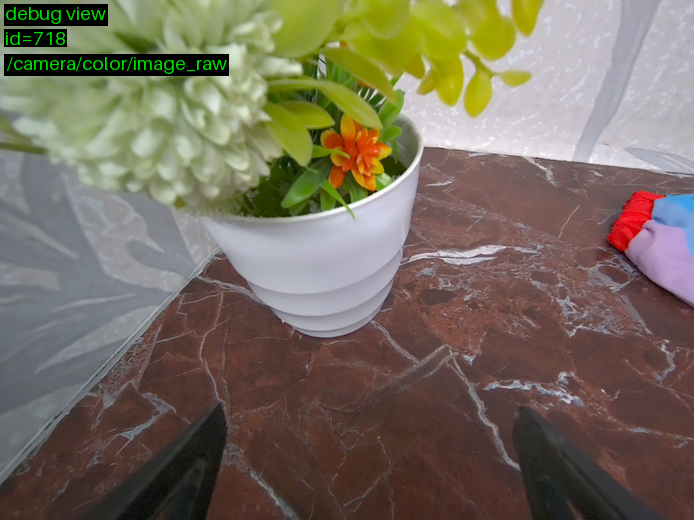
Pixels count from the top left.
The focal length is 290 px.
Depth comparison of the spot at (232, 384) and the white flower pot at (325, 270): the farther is the spot at (232, 384).
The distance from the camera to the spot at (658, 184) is 11.4 inches.
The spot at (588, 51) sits 11.8 inches from the camera.
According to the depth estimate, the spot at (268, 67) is 2.7 inches from the camera.
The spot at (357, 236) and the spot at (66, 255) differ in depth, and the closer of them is the spot at (357, 236).
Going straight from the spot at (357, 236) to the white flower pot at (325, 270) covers 0.9 inches.
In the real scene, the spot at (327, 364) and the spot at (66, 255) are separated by 8.7 inches, point to point.
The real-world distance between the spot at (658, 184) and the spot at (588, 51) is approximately 6.1 inches.
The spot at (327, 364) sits 7.9 inches from the camera.
